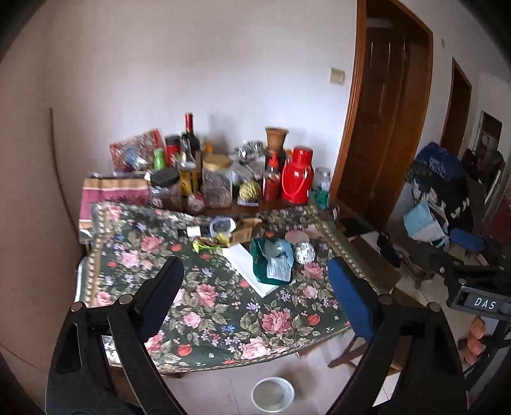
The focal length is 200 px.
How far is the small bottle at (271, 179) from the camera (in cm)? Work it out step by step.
Real size ≈ 15.6 cm
Edges: (271, 156), (271, 200)
Apparent size = 200 - 156 = 44 px
Distance from the camera = focal length · real size / apparent size = 200 · 15.6 / 44 = 70.9 cm
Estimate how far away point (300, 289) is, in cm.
40.8
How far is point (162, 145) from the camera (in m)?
0.751
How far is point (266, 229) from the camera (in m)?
0.572
